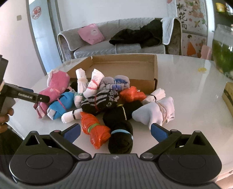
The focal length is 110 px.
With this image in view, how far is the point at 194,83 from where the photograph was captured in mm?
302

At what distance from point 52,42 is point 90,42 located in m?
1.03

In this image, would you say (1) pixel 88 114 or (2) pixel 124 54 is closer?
(1) pixel 88 114

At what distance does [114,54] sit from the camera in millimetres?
479

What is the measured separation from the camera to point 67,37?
3.893ft

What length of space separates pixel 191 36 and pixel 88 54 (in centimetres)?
140.9

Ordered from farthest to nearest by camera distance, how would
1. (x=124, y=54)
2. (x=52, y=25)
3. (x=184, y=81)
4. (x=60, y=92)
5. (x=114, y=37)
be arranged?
(x=52, y=25) > (x=114, y=37) > (x=124, y=54) > (x=184, y=81) > (x=60, y=92)

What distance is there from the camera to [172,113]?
18.9 cm

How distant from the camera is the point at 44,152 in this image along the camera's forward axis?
0.05m

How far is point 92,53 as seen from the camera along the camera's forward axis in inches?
50.20

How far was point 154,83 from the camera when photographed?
25.8 centimetres

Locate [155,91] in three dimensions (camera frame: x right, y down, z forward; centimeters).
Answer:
(9.5, -1.8, 25.0)

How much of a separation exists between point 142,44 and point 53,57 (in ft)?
6.22

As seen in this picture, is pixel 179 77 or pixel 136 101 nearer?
pixel 136 101

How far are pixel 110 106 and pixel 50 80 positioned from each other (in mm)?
207

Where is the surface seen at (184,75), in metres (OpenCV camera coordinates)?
(0.260, -0.091, 0.350)

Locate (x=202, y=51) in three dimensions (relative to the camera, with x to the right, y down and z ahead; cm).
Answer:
(112.2, -61.5, 96.6)

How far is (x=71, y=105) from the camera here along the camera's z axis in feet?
0.85

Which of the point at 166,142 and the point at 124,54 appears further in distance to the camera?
the point at 124,54

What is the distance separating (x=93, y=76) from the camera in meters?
0.24

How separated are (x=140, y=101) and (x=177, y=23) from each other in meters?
1.16

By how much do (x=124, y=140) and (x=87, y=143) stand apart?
91 mm

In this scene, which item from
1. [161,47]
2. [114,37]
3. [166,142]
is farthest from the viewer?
[114,37]
